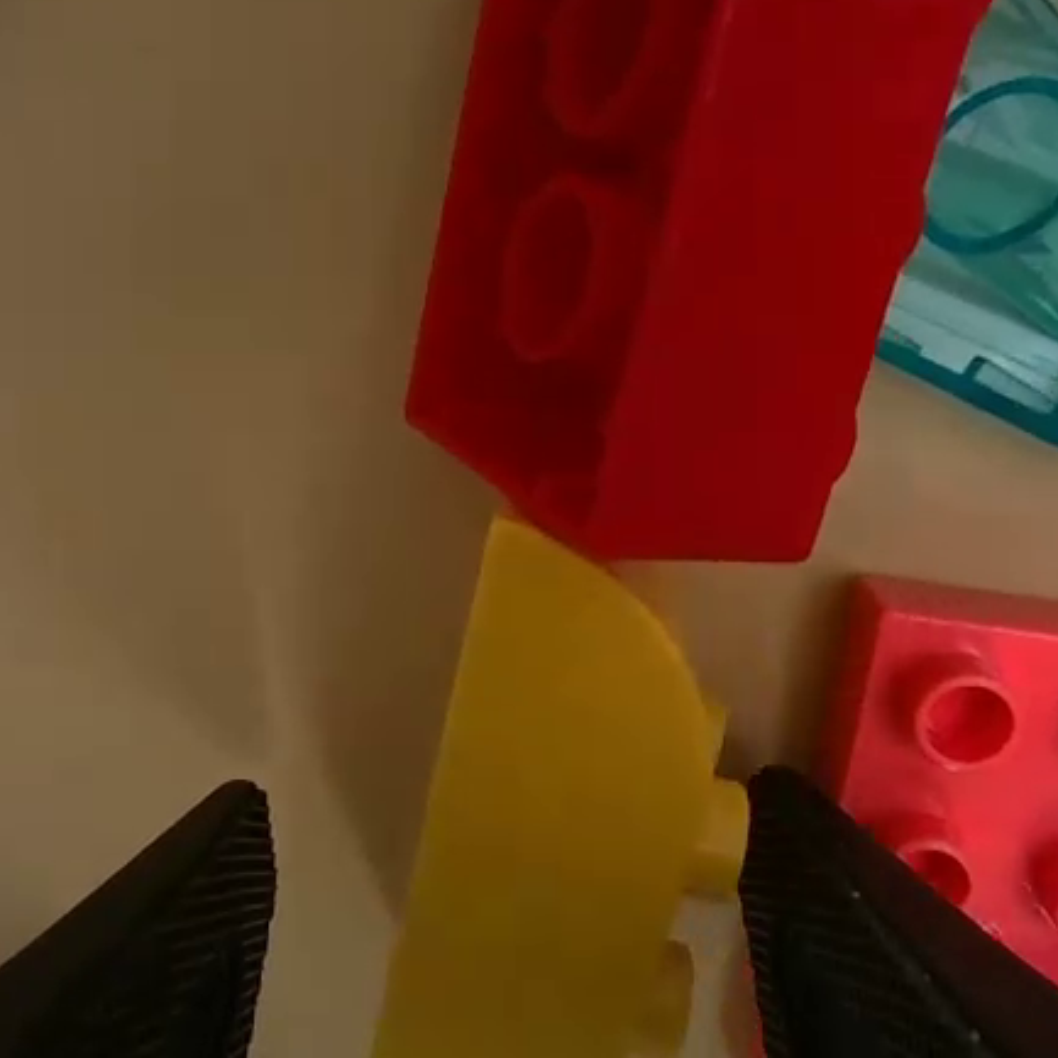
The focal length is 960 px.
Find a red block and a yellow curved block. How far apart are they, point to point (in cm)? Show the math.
Red block: pixel (709, 86), depth: about 5.3 cm
Yellow curved block: pixel (577, 746), depth: about 7.6 cm
Gap in the image plane: about 4.4 cm
Depth gap = 7.6 - 5.3 = 2.3 cm
Distance = sqrt(gap in the image plane^2 + depth gap^2) = sqrt(4.4^2 + 2.3^2) = 5.0 cm
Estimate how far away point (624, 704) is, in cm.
7.5
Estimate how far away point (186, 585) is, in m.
0.103
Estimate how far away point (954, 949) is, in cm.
6.0
